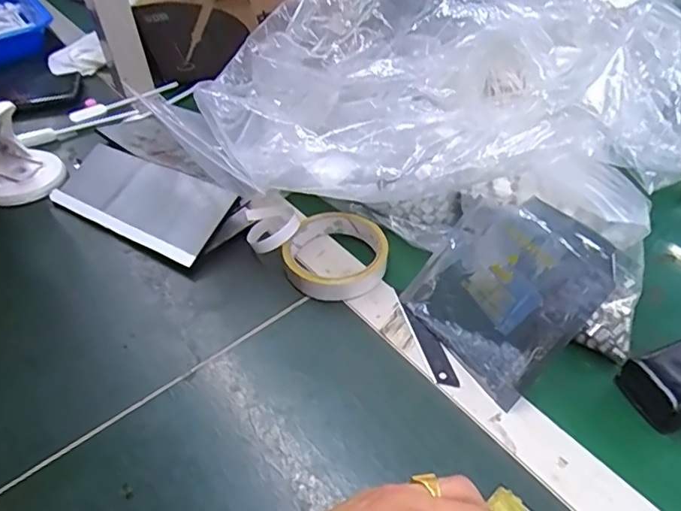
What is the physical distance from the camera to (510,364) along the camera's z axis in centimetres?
39.1

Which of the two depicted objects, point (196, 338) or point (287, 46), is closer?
point (196, 338)

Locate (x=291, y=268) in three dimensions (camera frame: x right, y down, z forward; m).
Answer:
(-0.043, 0.012, 0.476)

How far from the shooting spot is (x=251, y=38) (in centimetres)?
52.3

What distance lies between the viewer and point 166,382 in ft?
1.34

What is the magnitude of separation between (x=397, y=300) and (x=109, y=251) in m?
0.27

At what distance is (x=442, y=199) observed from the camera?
51.2 centimetres

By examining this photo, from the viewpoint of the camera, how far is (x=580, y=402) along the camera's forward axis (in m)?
0.38

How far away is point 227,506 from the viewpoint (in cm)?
34.4

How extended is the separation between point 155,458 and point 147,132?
0.41 meters

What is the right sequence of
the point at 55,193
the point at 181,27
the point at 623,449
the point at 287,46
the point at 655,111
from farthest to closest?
the point at 181,27 > the point at 55,193 > the point at 287,46 > the point at 623,449 > the point at 655,111

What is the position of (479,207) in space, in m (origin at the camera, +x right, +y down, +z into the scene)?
(0.111, -0.038, 0.435)

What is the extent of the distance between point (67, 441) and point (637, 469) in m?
0.38

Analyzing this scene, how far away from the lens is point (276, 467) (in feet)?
1.19

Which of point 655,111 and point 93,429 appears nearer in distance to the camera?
point 655,111

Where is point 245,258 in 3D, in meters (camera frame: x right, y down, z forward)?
(-0.089, 0.002, 0.509)

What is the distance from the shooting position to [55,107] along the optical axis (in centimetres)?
67.7

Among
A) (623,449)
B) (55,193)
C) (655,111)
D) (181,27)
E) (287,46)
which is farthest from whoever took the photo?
(181,27)

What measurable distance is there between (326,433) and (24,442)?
0.21 m

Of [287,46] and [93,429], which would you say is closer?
[93,429]

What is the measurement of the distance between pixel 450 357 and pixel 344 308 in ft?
0.32

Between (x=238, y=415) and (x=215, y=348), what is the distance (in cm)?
6.4

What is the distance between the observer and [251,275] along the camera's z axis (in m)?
0.49
